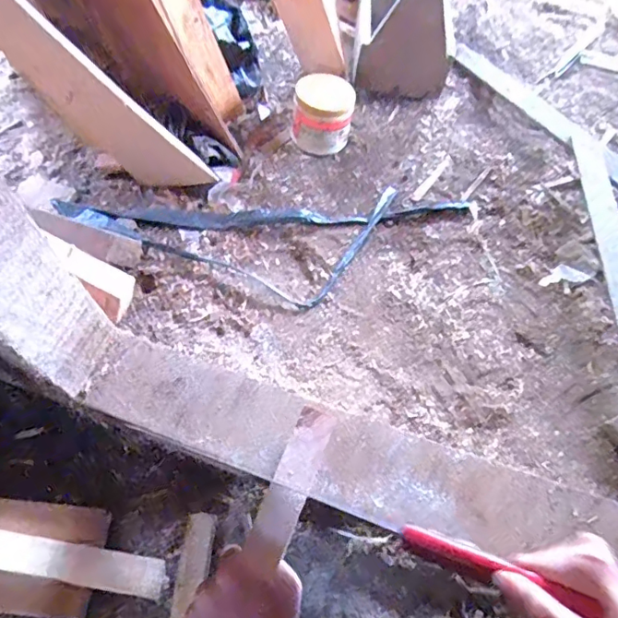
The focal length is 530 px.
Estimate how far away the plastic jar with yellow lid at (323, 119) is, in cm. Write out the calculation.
Edges: (322, 73), (322, 156)
Physical size ~ 14.1 cm
Size in pixels = 156 - 73 = 83 px
Distance = focal length * physical size / size in pixels = 530 * 14.1 / 83 = 90.0 cm
